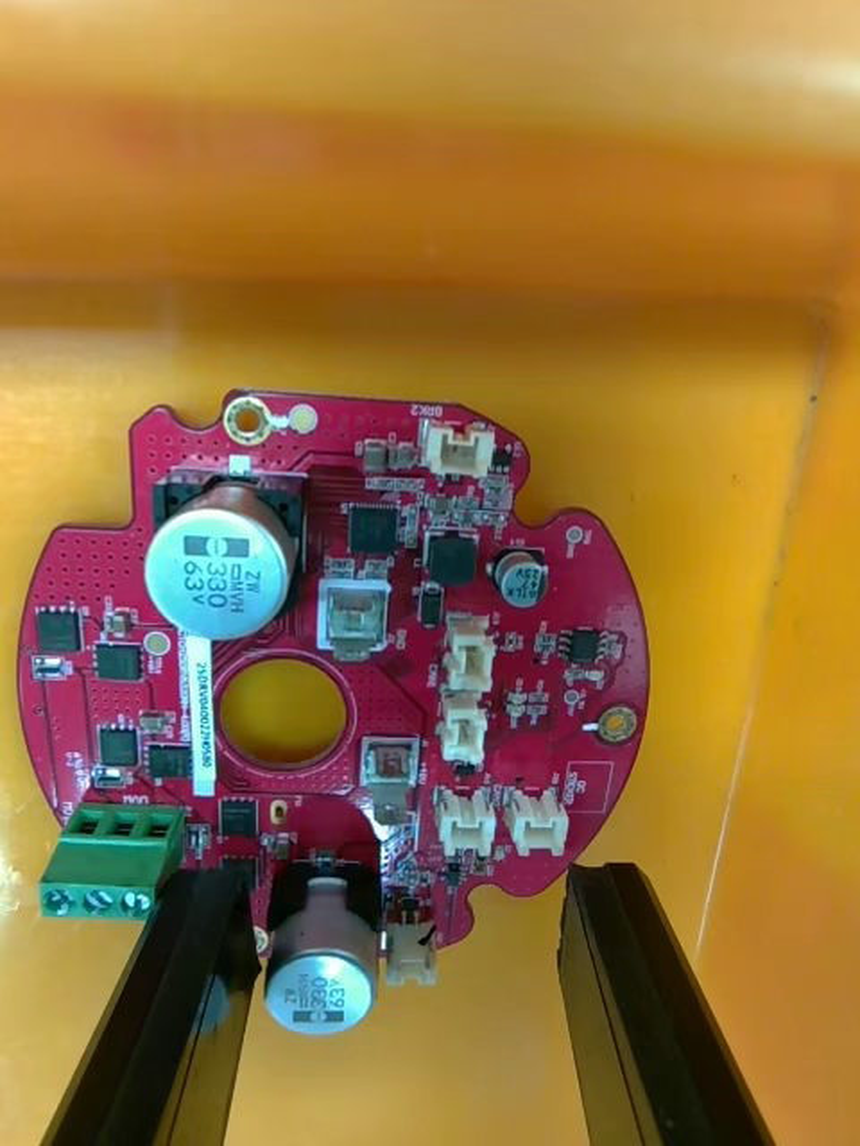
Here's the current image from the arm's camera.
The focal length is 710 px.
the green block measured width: 1.7 cm.
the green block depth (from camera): 9.6 cm.
